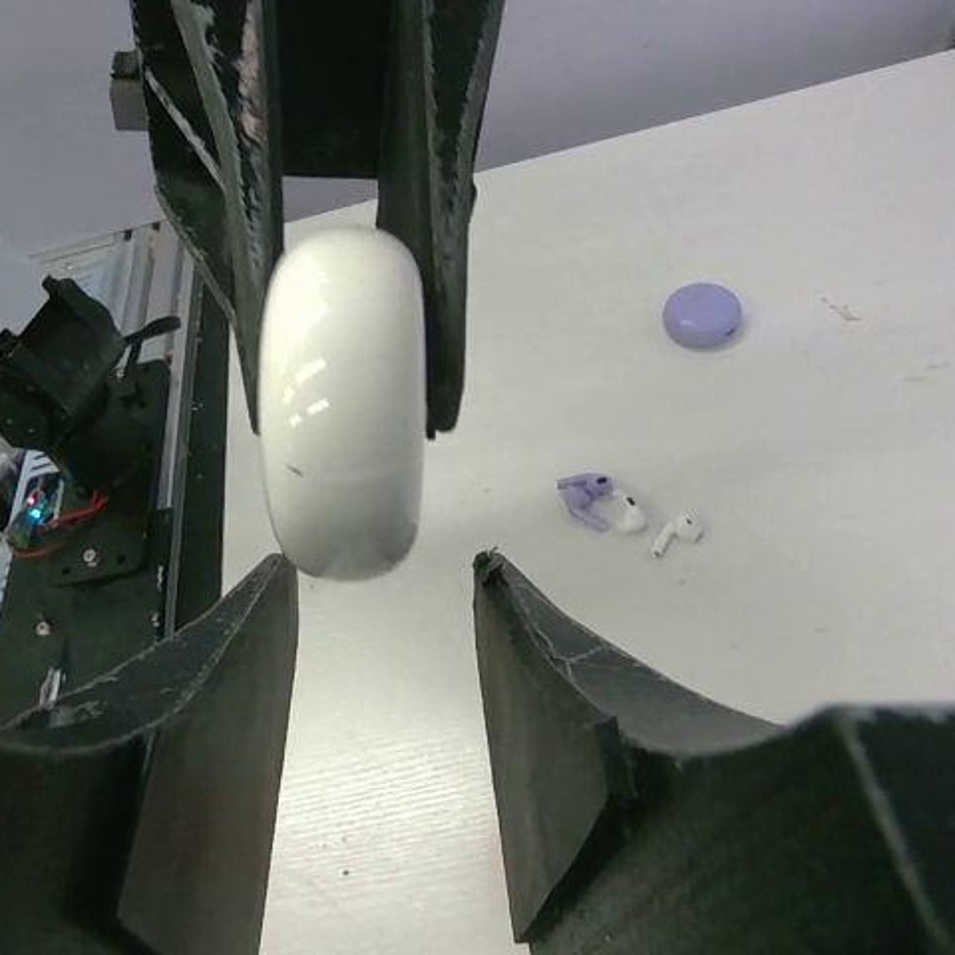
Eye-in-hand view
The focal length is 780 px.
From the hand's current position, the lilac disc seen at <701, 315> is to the right.
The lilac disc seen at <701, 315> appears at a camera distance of 510 mm.
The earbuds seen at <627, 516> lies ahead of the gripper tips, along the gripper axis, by 182 mm.
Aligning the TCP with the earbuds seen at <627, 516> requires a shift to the right.
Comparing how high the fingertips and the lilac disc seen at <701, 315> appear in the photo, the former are lower.
